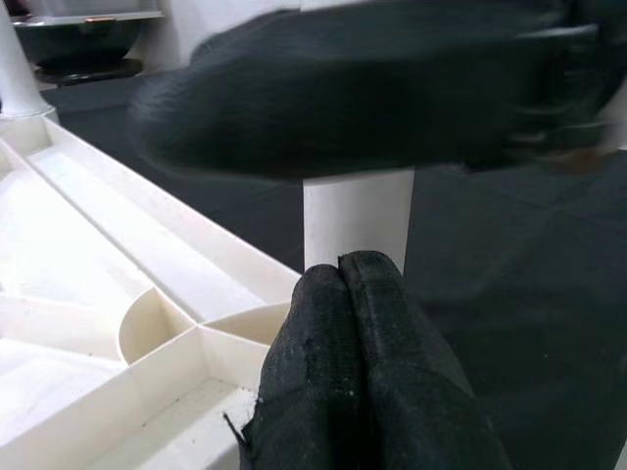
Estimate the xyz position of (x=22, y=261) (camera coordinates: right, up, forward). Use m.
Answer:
(-0.177, -0.016, 0.241)

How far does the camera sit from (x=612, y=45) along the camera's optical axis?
79 millimetres

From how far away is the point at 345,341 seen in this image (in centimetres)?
6.3

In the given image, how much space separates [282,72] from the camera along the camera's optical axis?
70 millimetres

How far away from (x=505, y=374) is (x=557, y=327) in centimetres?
4.8

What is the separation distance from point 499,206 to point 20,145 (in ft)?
1.387

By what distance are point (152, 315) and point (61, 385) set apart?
0.049 meters

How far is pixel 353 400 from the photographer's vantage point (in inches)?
2.23

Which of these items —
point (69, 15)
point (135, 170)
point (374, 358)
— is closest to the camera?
point (374, 358)

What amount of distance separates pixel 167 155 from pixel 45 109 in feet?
1.338

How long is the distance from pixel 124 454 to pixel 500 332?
0.170 m

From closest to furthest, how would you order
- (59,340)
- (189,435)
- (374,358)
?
(374,358), (189,435), (59,340)

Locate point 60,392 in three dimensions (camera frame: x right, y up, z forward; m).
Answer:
(-0.108, -0.066, 0.169)

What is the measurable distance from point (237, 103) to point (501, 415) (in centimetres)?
15.8

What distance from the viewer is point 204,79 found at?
7.0 centimetres

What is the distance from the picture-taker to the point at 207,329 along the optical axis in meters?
0.146

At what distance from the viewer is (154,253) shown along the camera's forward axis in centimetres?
23.9

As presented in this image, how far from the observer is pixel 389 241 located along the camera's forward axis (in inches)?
4.51

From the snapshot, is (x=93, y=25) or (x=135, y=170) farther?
(x=93, y=25)

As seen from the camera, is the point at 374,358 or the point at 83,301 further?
the point at 83,301

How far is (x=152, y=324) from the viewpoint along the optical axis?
0.171m

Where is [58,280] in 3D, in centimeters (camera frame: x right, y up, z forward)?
(-14.6, -2.6, 22.7)

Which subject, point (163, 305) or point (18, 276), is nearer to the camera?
point (163, 305)
